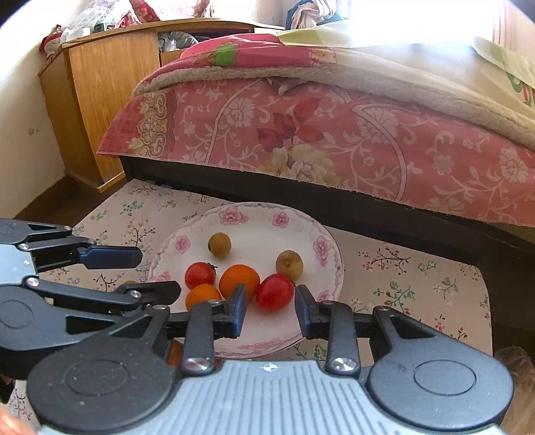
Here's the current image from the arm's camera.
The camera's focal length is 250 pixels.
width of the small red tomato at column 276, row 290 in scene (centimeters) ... 3.4
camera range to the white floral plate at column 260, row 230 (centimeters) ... 28.5
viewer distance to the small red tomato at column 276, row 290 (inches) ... 8.0
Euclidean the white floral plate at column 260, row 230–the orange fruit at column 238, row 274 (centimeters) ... 8.9
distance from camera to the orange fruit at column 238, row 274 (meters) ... 0.207
